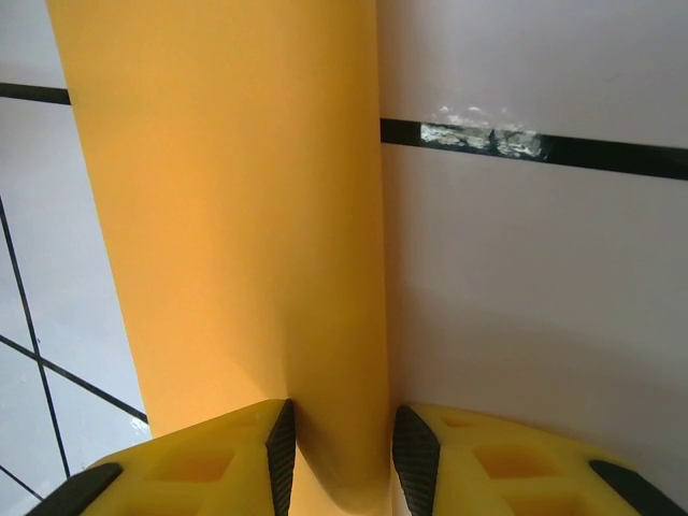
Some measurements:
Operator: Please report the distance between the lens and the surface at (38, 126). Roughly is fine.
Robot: About 0.12m.
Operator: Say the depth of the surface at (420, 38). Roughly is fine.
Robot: About 0.06m.
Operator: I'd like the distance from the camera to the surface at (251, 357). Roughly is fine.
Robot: About 0.09m.
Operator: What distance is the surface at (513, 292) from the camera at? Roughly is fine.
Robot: About 0.07m.
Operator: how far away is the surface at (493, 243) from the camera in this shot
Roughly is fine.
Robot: About 0.07m.
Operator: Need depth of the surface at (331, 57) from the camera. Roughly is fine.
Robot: About 0.06m.
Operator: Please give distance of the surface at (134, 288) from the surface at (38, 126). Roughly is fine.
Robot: About 0.05m.
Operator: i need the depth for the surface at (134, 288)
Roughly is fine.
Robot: About 0.11m.
